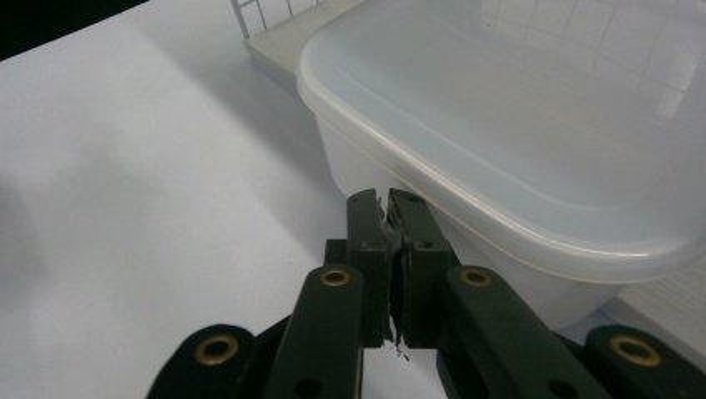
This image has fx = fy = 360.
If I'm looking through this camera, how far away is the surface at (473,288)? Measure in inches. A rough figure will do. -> 3 in.
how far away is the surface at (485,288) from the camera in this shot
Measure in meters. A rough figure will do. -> 0.07 m.
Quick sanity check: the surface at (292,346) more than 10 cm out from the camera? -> No.
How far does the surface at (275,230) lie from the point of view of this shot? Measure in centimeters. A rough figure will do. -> 18 cm.
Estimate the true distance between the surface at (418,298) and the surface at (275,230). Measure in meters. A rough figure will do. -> 0.11 m.
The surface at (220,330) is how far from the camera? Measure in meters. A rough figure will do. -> 0.06 m.
